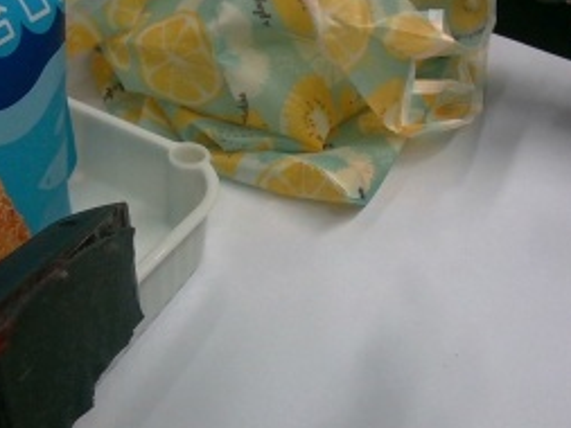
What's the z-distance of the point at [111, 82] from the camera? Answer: 265 mm
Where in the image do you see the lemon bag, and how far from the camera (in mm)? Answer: [296, 41], 231 mm
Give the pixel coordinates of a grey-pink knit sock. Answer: no grey-pink knit sock in view
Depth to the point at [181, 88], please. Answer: 235 mm
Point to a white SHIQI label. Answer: can't see any white SHIQI label
